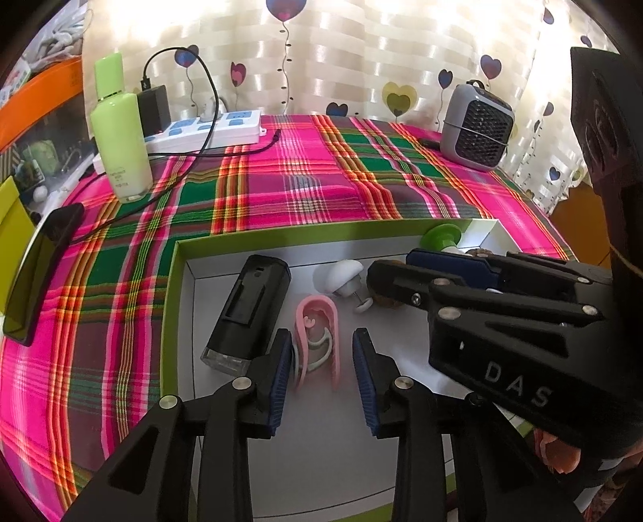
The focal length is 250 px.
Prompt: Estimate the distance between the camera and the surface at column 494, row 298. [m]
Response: 0.064m

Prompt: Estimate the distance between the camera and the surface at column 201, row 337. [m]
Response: 0.122m

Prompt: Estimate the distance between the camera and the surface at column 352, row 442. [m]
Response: 0.100m

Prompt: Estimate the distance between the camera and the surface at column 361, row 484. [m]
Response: 0.086m

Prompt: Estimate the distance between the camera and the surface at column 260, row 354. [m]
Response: 0.110m

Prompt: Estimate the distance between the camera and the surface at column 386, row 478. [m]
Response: 0.089m

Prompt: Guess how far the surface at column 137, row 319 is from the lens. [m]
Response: 0.122m

